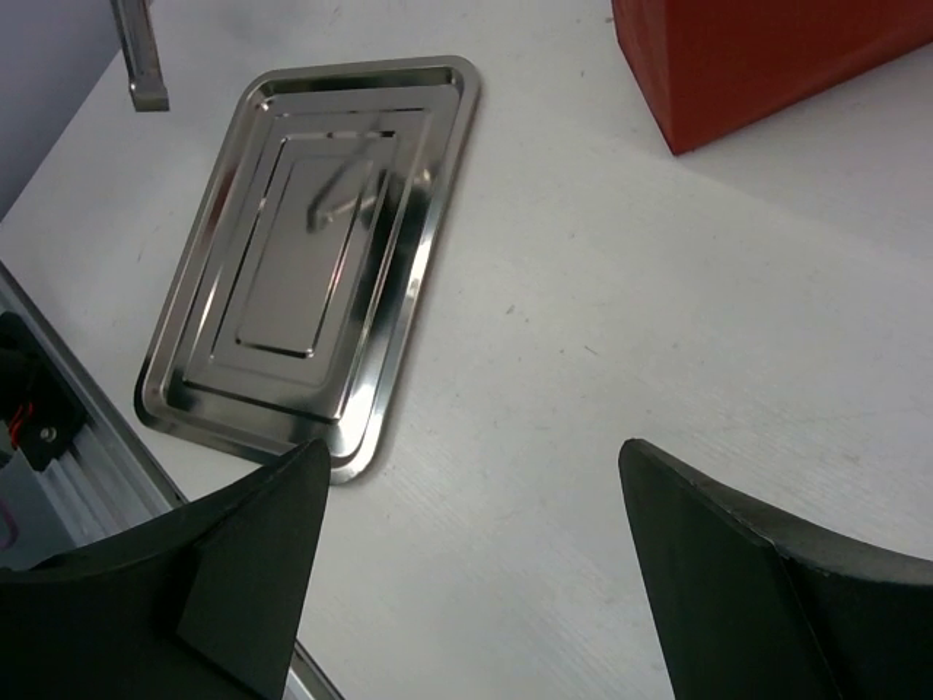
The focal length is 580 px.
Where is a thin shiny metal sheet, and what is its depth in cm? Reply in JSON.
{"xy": [277, 349], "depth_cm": 46.3}
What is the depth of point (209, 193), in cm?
53.1
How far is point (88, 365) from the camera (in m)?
0.553
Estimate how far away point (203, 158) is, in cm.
56.6
